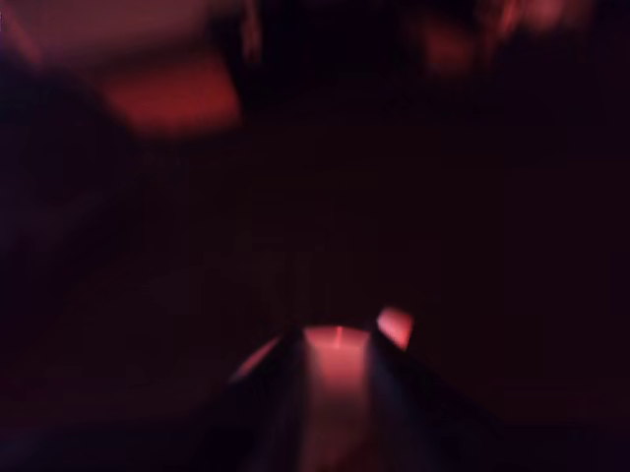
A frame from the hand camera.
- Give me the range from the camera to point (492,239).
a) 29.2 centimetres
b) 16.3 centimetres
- a
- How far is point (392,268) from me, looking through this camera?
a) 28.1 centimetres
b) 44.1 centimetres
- a
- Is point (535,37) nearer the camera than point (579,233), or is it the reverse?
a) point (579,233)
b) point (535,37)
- a
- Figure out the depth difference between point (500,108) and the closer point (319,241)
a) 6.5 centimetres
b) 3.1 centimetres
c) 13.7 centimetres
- a
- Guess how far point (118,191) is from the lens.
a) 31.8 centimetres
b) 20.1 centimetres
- a
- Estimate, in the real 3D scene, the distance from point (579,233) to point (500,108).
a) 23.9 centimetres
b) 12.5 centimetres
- b
